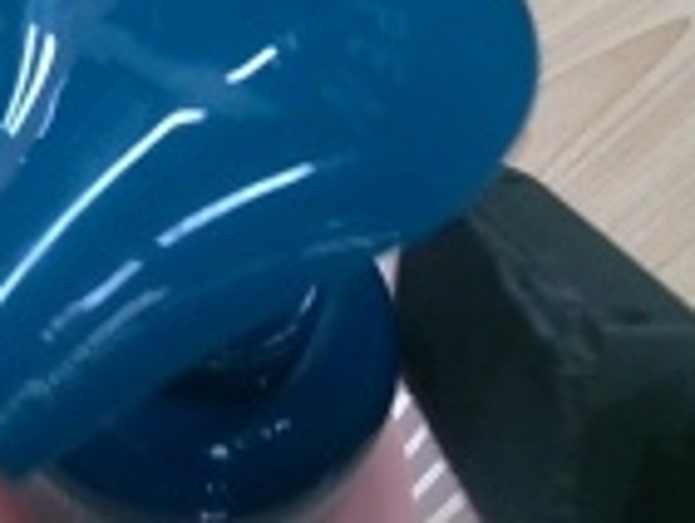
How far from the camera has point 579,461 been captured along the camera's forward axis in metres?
0.08

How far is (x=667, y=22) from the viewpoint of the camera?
33.0cm

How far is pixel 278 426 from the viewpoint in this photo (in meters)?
0.08

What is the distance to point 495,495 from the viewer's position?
9.2cm

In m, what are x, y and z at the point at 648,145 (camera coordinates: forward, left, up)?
(0.301, -0.075, 0.030)

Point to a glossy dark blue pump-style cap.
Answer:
(219, 150)

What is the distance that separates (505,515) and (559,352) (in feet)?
0.05

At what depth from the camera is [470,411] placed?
0.311ft

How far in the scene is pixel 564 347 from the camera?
83 millimetres

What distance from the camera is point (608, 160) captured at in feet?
0.97

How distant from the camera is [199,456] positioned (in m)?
0.08

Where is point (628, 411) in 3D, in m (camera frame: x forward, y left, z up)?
(0.083, -0.019, -0.011)
